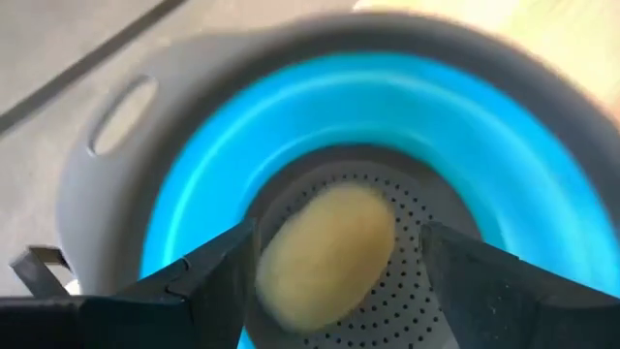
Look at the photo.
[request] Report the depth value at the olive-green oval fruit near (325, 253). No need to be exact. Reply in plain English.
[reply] From the look of it, the olive-green oval fruit near (325, 253) is 171 mm from the camera.
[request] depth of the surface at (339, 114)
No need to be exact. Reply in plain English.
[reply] The distance between the lens and the surface at (339, 114) is 164 mm.
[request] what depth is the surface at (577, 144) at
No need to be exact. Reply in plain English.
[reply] Looking through the camera, the surface at (577, 144) is about 123 mm away.
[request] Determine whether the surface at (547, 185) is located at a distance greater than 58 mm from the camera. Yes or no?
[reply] yes
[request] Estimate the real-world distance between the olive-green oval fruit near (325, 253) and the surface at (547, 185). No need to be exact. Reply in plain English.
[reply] The segment joining the olive-green oval fruit near (325, 253) and the surface at (547, 185) has a length of 110 mm.
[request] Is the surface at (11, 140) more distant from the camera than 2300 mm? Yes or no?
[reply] no
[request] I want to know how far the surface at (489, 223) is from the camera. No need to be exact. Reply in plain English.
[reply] The camera's distance to the surface at (489, 223) comes out to 164 mm.
